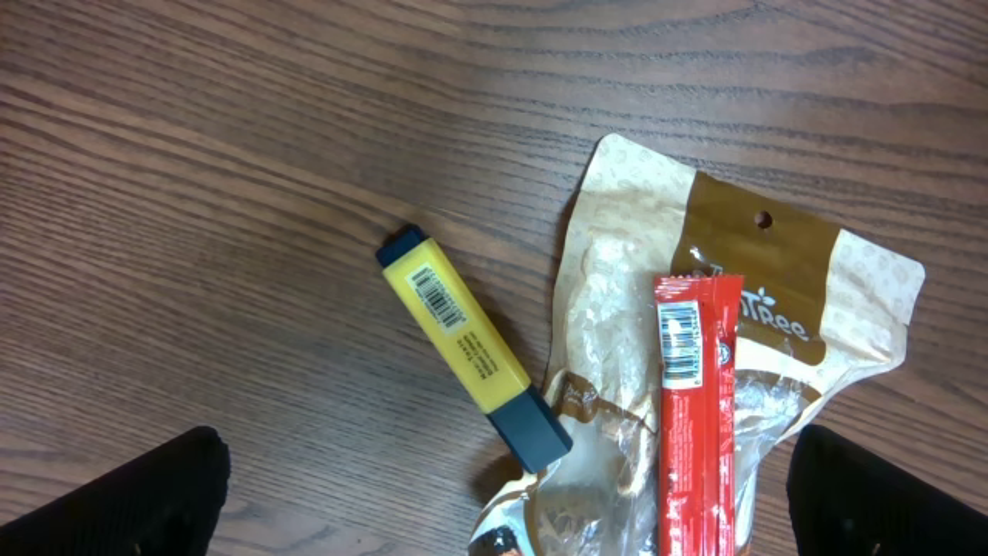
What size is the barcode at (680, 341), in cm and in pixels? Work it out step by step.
Actual span ≈ 3.2 cm
Endpoints: (678, 303), (684, 388)
Apparent span = √((684 − 678)² + (388 − 303)²) = 85 px
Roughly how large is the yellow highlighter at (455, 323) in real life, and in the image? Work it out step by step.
Actual span ≈ 11.6 cm
Endpoints: (395, 238), (553, 460)
Apparent span = √((553 − 395)² + (460 − 238)²) = 272 px
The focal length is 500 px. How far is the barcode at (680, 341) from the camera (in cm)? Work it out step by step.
Distance = focal length × actual span / apparent span = 500 × 3.2 / 85 = 18.8 cm
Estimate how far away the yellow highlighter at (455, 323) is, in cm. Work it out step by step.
Distance = focal length × actual span / apparent span = 500 × 11.6 / 272 = 21.3 cm
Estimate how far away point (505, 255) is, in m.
0.221
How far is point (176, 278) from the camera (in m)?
0.220
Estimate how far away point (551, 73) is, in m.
0.207
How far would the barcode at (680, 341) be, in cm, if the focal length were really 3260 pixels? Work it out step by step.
Distance = focal length × actual span / apparent span = 3260 × 3.2 / 85 = 122.7 cm
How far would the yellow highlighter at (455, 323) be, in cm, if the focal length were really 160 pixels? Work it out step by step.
Distance = focal length × actual span / apparent span = 160 × 11.6 / 272 = 6.8 cm
